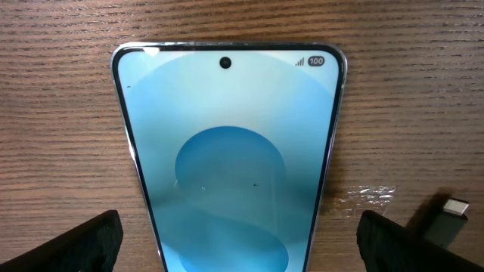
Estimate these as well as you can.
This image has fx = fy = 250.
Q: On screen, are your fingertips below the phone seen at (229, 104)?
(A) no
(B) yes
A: B
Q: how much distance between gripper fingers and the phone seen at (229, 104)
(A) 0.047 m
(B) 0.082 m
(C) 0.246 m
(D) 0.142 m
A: A
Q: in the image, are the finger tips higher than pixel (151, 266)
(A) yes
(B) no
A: A
